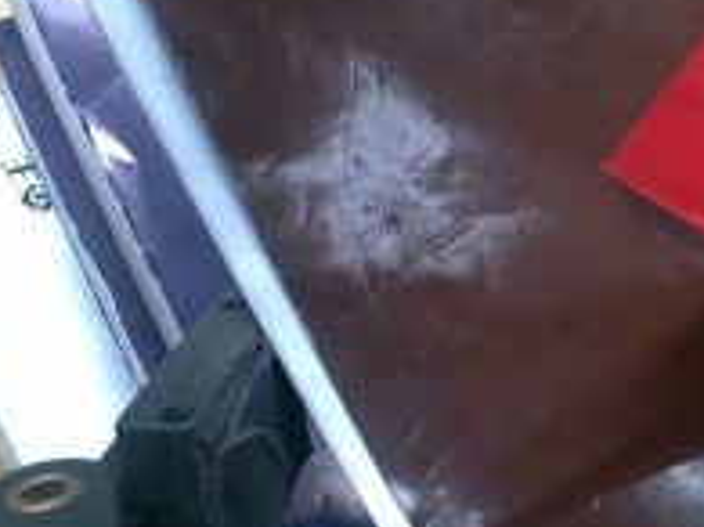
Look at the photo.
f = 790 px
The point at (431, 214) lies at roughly 78mm from the camera.
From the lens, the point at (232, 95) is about 72mm away.
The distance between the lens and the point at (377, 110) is 76mm.
